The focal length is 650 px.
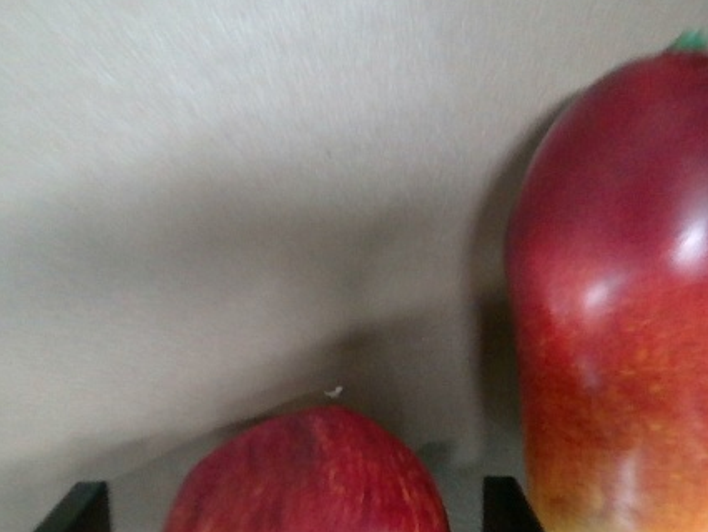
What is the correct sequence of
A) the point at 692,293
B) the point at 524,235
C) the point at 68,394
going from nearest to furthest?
the point at 692,293 → the point at 524,235 → the point at 68,394

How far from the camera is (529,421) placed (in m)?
0.150

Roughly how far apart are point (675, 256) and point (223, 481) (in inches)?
3.96

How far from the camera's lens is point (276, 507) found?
0.124 meters

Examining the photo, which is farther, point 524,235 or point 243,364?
point 243,364

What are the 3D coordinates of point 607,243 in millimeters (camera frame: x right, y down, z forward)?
(49, -4, 125)

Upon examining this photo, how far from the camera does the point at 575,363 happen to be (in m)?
0.131

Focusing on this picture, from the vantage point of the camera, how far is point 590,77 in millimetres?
164

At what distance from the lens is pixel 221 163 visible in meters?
0.157

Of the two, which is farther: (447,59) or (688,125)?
(447,59)

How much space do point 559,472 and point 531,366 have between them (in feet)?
0.079

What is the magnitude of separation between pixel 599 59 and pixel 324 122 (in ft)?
0.236

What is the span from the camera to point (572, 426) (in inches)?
5.36

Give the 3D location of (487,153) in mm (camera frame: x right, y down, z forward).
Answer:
(34, -29, 165)

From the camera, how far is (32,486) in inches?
6.66

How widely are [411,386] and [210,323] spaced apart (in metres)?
0.056

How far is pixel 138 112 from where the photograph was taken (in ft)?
0.500

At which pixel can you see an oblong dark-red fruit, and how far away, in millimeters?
(668,313), 122 millimeters
